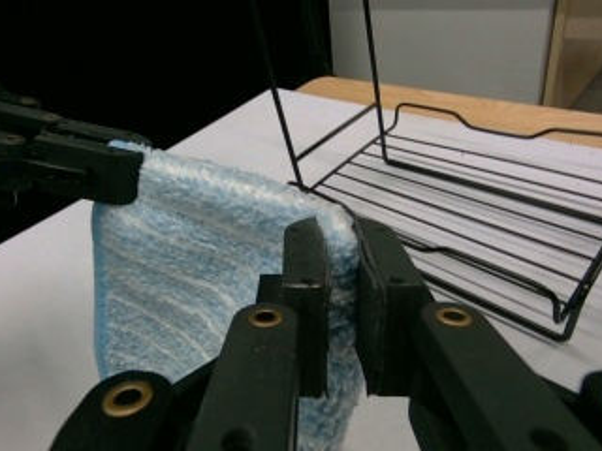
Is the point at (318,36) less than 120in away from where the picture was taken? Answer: Yes.
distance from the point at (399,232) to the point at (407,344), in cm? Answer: 24.7cm.
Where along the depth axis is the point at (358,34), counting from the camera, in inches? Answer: 65.6in.
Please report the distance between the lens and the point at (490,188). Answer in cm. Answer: 33.2cm.
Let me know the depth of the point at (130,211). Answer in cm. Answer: 16.8cm.
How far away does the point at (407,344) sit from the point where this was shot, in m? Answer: 0.078m.
